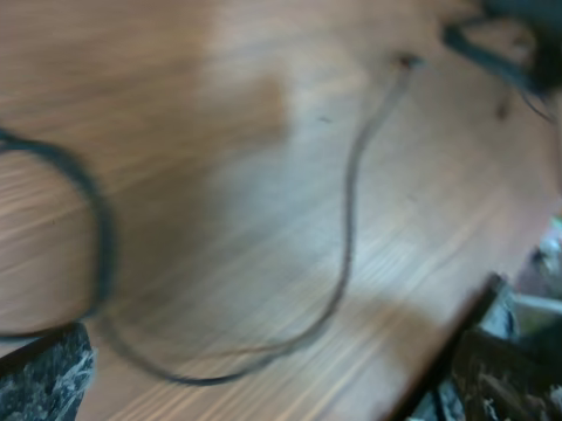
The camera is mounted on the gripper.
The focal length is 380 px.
Input: What's the length of the vector from the surface at <196, 298> to the surface at <104, 384>?
Output: About 2.8in.
Input: If you stretched a string from the surface at <153, 181> straight to the surface at <28, 42>, how long would it be?
Output: They're about 3.7in apart.
Input: need distance the surface at <187, 248> to the surface at <186, 16>
Output: Roughly 5.9in.
Input: Which of the surface at <153, 181> and the surface at <246, 241> is the camera farther from?
Output: The surface at <246, 241> is the more distant one.
